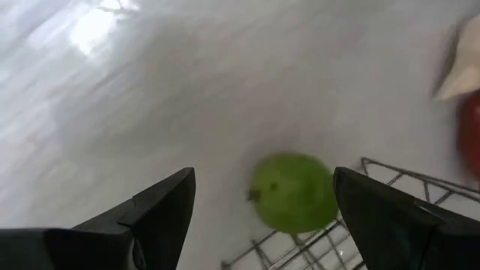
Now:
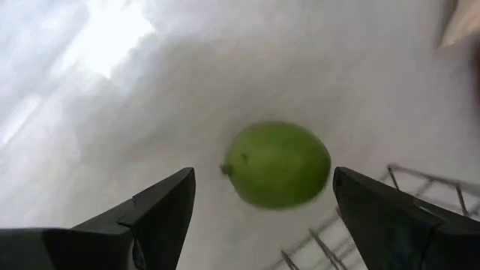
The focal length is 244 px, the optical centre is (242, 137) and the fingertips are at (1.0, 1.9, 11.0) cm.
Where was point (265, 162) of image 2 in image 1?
[290, 191]
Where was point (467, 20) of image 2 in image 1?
[459, 82]
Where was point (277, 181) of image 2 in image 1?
[300, 208]
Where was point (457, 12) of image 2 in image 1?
[453, 72]
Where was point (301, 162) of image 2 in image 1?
[323, 193]
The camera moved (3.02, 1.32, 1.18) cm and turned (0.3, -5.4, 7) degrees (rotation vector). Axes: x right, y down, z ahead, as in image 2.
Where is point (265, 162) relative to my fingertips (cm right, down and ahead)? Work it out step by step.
Same point in image 1: (290, 191)
Lens distortion: small
Without the rotation = (290, 191) rotated by (-0.3, 5.4, -7) degrees = (321, 186)
Shift in x = 321 - 265 = 56 px
Pixels from centre = 321 - 242 = 79 px
Depth = (focal length × move right - pixels from centre × move ahead) / shift = (244 × 3.02 - 79 × 1.18) / 56 = (736.88 - 93.22) / 56 = 643.66 / 56 = 11.5 cm
Right of the camera = (x - centre x) × depth / focal length = (265 - 242) × 11.5 / 244 = 1.1 cm
Down from the camera = (y - centre y) × depth / focal length = (162 - 137) × 11.5 / 244 = 1.2 cm
From the fingertips = (right, down, depth) - fingertips = (1.1, 1.2, 11.5) - (1.0, 1.9, 11.0) = (0.1, -0.7, 0.5) cm
If I closed now, would that point be between the fingertips? maybe
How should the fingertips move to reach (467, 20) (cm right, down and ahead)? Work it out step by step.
Same point in image 1: (459, 82)
Lens distortion: small
Without the rotation = (459, 82) rotated by (-0.3, 5.4, -7) degrees = (494, 48)
Shift in y = 48 - 20 = 28 px
Pixels from centre = 48 - 137 = -89 px
Depth = (focal length × move down - pixels from centre × move ahead) / shift = (244 × 1.32 - (-89) × 1.18) / 28 = (322.08 - (-105.02)) / 28 = 427.1 / 28 = 15.3 cm
Right of the camera ≈ 14.3 cm
Down from the camera ≈ -7.4 cm
From the fingertips = (right, down, depth) - fingertips = (14.3, -7.4, 15.3) - (1.0, 1.9, 11.0) = (13.3, -9.3, 4.3) cm
If I closed now, would that point be between the fingertips? no
